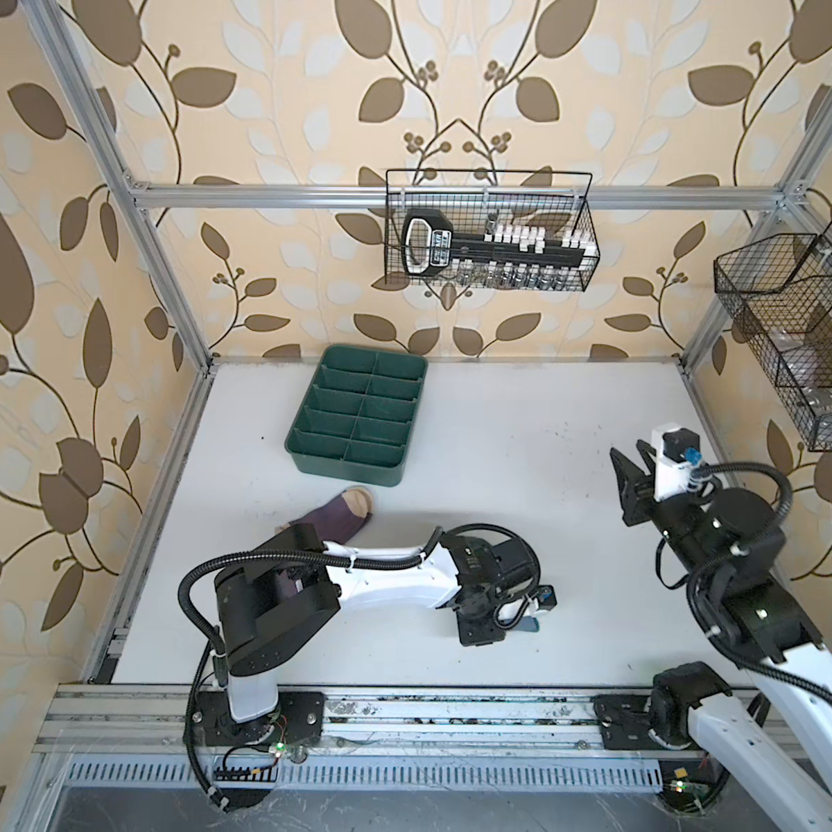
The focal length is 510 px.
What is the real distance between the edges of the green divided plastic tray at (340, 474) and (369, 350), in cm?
31.1
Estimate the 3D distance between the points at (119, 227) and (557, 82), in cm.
80.1
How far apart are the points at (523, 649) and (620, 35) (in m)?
0.950
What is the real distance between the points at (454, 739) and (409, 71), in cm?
101.2
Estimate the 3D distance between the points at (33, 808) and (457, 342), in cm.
108.3
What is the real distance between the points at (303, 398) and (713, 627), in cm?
79.8
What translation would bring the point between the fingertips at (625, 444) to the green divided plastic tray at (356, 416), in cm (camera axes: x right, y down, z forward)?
-41.1, -3.7, 33.0
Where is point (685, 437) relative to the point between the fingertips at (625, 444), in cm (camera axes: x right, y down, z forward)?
1.5, -1.7, -12.9
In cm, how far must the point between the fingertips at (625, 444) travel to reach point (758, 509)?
20.6
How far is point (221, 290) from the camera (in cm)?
110.8
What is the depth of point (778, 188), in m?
0.926
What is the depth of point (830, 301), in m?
0.800
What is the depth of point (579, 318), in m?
1.175
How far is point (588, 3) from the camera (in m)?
0.734
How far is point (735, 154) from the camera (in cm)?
89.2
